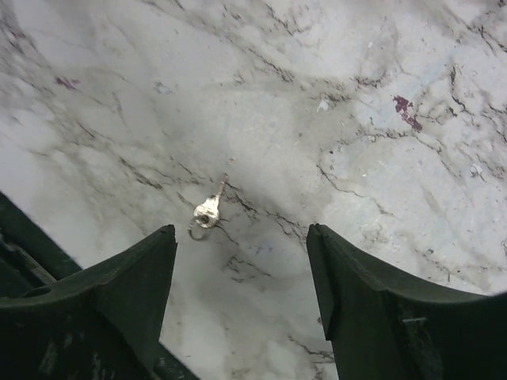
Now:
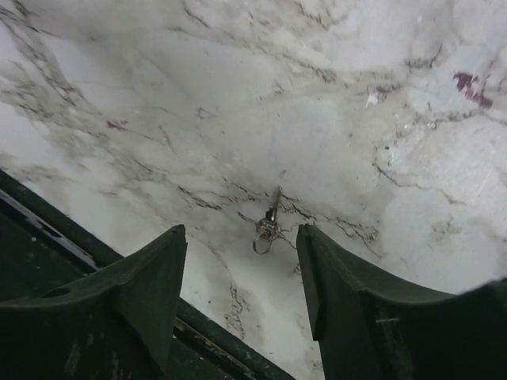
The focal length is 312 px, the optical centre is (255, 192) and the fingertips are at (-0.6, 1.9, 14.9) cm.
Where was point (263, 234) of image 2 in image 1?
[200, 221]
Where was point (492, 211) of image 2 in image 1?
[415, 226]
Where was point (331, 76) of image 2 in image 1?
[289, 77]
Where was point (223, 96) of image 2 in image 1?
[185, 75]
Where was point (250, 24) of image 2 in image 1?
[223, 14]
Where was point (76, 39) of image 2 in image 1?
out of view
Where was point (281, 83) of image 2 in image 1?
[243, 74]
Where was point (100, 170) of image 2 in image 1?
[35, 127]
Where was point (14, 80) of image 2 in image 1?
out of view
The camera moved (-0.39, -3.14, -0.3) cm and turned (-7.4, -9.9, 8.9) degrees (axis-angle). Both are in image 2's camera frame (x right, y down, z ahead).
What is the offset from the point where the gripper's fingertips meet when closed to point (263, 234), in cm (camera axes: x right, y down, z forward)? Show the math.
Match in image 1: (200, 221)
Lens distortion: small
Without the rotation = (200, 221) rotated by (7.4, 9.9, -8.9) degrees = (256, 184)
Parallax in y = 184 − 234 = -50 px
Pixels from centre = 184 − 192 = -8 px
Depth = (focal length × move down − pixels from centre × move ahead) ÷ parallax = (312 × (-3.14) − (-8) × (-0.3)) ÷ (-50) = (-979.68 − 2.4) ÷ (-50) = -982.08 ÷ (-50) = 19.6 cm
Right of the camera = (x − centre x) × depth ÷ focal length = (263 − 255) × 19.6 ÷ 312 = 0.5 cm
Down from the camera = (y − centre y) × depth ÷ focal length = (234 − 192) × 19.6 ÷ 312 = 2.6 cm
Offset = (right, down, depth) − fingertips = (0.5, 2.6, 19.6) − (-0.6, 1.9, 14.9) = (1.1, 0.7, 4.7) cm
Is that point where the fingertips would close? no
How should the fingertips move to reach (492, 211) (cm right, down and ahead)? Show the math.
Match in image 1: (415, 226)
Lens distortion: small
Without the rotation = (415, 226) rotated by (7.4, 9.9, -8.9) degrees = (491, 155)
Parallax in y = 155 − 211 = -56 px
Pixels from centre = 155 − 192 = -37 px
Depth = (focal length × move down − pixels from centre × move ahead) ÷ parallax = (312 × (-3.14) − (-37) × (-0.3)) ÷ (-56) = (-979.68 − 11.1) ÷ (-56) = -990.78 ÷ (-56) = 17.7 cm
Right of the camera ≈ 13.6 cm
Down from the camera ≈ 1.1 cm
Offset = (right, down, depth) − fingertips = (13.6, 1.1, 17.7) − (-0.6, 1.9, 14.9) = (14.2, -0.8, 2.8) cm
Is that point where the fingertips would close? no
